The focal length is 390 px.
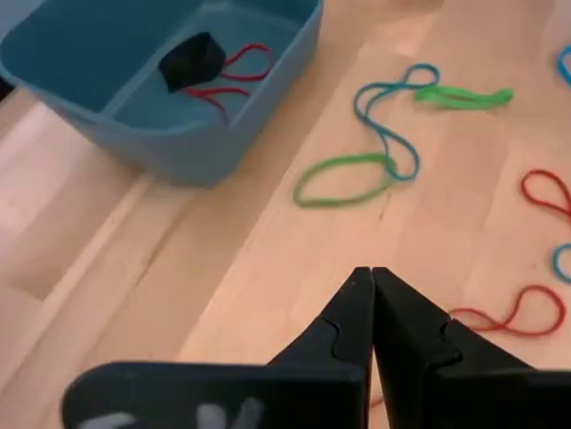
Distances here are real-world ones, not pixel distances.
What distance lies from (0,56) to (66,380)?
0.190 meters

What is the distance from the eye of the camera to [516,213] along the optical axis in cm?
24.9

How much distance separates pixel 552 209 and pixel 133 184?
11.64 inches

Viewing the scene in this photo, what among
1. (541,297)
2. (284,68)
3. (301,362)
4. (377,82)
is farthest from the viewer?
(377,82)

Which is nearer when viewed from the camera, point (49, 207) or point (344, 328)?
point (344, 328)

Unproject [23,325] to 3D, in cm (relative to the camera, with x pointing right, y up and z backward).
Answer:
(-15.8, -6.7, -24.7)

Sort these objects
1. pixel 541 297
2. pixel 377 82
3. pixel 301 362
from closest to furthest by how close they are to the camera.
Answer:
1. pixel 301 362
2. pixel 541 297
3. pixel 377 82

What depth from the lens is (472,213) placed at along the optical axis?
9.93 inches

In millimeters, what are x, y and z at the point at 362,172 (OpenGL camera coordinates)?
(56, 30, -275)

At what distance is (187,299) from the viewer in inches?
9.61

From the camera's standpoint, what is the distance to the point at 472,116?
0.953 ft

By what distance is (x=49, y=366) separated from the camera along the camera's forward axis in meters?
0.234

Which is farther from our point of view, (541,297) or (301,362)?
(541,297)

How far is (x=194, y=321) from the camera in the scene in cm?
23.7

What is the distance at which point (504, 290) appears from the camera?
0.227 metres

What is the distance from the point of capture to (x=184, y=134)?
8.07 inches

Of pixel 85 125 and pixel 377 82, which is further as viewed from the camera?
pixel 377 82

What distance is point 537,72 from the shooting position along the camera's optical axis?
12.08 inches

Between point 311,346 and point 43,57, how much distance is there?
283 millimetres

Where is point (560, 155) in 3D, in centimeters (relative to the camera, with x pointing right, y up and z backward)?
(20.6, 4.4, -26.8)

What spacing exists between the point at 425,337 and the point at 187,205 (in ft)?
0.762

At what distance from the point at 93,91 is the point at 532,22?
381 mm

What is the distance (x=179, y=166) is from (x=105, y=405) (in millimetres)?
212
